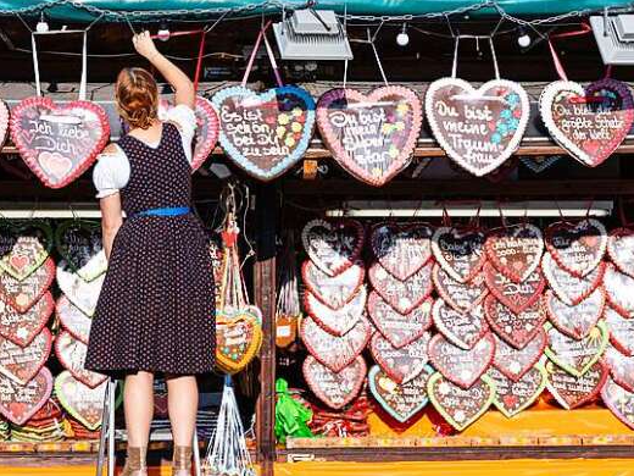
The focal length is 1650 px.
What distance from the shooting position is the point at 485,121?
313 inches

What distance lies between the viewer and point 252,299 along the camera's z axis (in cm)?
850

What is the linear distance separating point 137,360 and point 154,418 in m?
1.63

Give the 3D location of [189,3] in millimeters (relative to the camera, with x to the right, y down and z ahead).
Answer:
(-602, -1105, 7844)

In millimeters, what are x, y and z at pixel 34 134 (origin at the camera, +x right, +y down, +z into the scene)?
(-1313, -480, 7674)

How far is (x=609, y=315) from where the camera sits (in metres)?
8.94

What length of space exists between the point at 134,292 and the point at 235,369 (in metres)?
0.91

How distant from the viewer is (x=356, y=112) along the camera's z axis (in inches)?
311

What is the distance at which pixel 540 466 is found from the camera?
853cm

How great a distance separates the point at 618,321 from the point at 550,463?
0.91m

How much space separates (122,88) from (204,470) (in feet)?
6.85

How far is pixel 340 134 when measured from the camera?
309 inches

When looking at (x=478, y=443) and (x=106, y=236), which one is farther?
(x=478, y=443)

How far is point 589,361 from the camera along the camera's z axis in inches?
350

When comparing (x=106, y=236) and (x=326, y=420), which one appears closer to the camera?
(x=106, y=236)

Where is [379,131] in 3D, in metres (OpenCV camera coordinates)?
(0.30, -0.50, 7.89)

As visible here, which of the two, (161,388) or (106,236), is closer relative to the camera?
(106,236)

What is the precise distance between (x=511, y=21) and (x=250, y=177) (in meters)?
1.48

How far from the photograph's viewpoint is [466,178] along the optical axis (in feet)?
28.9

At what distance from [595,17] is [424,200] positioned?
137 centimetres

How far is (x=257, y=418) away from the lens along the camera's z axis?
8335mm
